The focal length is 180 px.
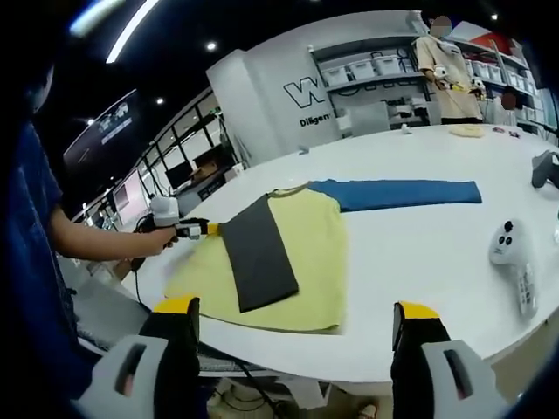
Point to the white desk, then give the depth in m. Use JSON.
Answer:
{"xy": [419, 253], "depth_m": 0.196}

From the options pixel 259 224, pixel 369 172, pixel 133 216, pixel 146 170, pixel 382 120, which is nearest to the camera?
pixel 259 224

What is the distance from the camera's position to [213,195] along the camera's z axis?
995 millimetres

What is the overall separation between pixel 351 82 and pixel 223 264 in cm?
222.1

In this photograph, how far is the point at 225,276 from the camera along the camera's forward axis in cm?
30.6

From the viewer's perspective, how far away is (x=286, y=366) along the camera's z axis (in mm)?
143

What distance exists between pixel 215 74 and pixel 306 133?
6.160 feet

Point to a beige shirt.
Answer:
(454, 106)

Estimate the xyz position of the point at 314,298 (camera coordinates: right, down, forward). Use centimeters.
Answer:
(3.0, 9.5, 20.7)

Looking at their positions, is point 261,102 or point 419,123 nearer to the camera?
point 419,123

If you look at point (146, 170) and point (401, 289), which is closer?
point (401, 289)

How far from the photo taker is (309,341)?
161 mm

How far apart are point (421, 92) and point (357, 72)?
45.86 inches

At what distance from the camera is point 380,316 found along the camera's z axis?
0.508 feet

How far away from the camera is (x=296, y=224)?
372 mm

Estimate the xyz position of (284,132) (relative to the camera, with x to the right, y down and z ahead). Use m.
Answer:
(-0.095, -1.401, 2.735)

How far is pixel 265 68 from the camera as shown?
2178mm

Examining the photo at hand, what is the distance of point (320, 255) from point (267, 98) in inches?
117.68

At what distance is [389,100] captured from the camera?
198.2 centimetres
